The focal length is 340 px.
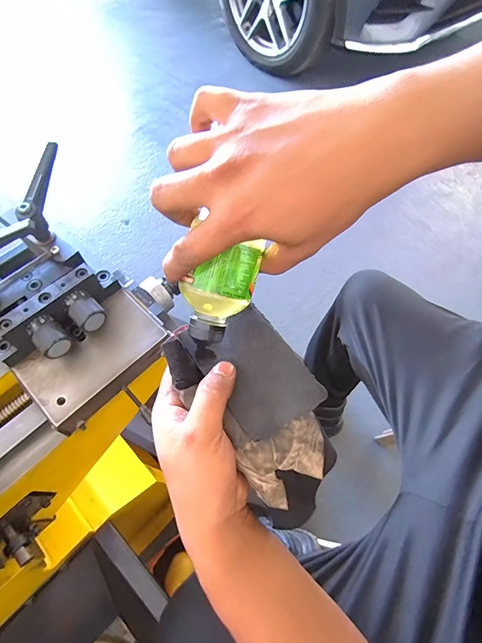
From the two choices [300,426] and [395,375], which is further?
[395,375]

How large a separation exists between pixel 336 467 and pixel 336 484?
4.4 cm

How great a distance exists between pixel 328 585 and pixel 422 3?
1.967 meters

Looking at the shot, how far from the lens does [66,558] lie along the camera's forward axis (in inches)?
20.47

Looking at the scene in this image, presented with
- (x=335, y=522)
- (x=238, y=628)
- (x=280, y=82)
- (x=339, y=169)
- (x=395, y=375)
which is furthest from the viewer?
(x=280, y=82)

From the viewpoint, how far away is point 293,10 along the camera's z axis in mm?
1700

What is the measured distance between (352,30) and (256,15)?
528 millimetres

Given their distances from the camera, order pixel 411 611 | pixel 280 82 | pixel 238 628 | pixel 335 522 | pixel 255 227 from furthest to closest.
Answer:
pixel 280 82
pixel 335 522
pixel 411 611
pixel 238 628
pixel 255 227

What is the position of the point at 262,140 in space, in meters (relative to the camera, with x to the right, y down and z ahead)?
(0.012, -0.101, 0.192)

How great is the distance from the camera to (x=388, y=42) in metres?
1.502

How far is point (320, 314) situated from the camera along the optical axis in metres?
1.187

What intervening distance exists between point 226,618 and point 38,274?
0.375m

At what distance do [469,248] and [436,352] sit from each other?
1080mm

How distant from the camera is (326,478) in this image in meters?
0.938

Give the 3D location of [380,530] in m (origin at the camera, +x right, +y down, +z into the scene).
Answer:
(0.167, 0.249, 0.408)

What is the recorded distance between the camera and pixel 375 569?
377 millimetres

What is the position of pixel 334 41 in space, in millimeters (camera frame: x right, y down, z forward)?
(416, -1242, 1518)

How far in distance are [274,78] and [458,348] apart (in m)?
1.906

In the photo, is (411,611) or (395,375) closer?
(411,611)

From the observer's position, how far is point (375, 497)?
3.053ft

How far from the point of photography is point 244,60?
72.38 inches

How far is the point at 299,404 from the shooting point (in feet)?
0.887

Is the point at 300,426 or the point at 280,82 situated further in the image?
the point at 280,82
